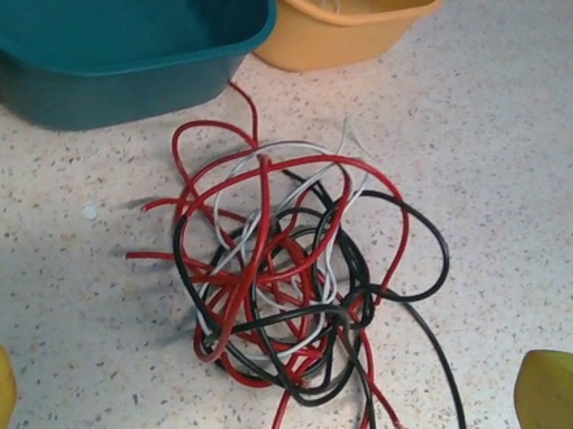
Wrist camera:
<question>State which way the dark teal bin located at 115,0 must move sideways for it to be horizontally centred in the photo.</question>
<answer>right</answer>
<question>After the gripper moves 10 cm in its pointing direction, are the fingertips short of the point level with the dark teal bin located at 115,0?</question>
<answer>yes</answer>
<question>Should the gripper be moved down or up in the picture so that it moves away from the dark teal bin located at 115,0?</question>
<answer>down</answer>
